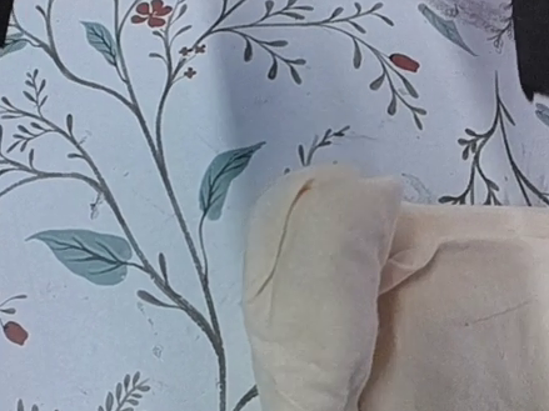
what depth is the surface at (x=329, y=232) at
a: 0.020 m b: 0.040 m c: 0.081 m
c
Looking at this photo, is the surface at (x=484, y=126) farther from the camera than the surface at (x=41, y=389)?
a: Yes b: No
a
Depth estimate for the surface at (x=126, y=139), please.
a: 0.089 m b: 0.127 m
b
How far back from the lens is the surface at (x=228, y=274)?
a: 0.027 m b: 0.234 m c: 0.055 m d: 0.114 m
d
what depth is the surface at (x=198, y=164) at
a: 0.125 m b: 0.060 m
a
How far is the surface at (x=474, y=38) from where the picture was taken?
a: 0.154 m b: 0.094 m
a
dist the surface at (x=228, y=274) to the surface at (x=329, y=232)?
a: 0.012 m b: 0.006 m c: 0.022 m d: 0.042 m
d
